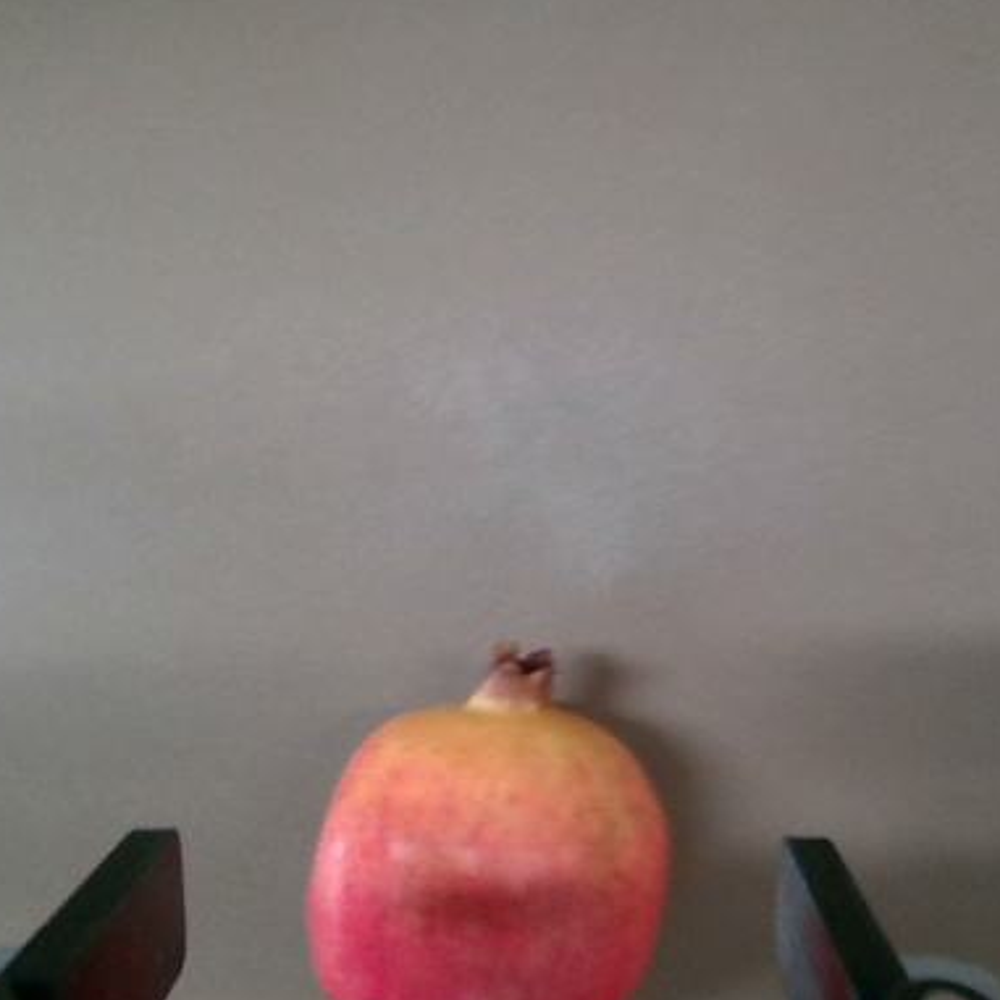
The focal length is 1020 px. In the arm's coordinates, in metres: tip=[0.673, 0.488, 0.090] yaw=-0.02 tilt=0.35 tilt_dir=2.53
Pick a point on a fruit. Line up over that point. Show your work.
Fruit: at (489, 888)
Going straight down, the gripper lands at: (546, 815)
Offset right in the image ≈ -0.009 m
Offset up in the image ≈ -0.013 m
Image right, in the arm's axes = (cos(yaw), sin(yaw)) = (cos(-0.02), sin(-0.02)) = (1.000, -0.020)
Image up, in the arm's axes = (-sin(yaw), cos(yaw)) = (0.020, 1.000)
Move = offset right * image right + offset up * image up = -0.009 * (1.000, -0.020) + (-0.013) * (0.020, 1.000) = (-0.009, -0.013) m
New position = tip + move = (0.673, 0.488) + (-0.009, -0.013) = (0.664, 0.475) m
Length of the move = sqrt((-0.009)^2 + (-0.013)^2) = 0.016 m
Lined up before moving (within 0.02 m)? 0.016 < 0.02, so yes
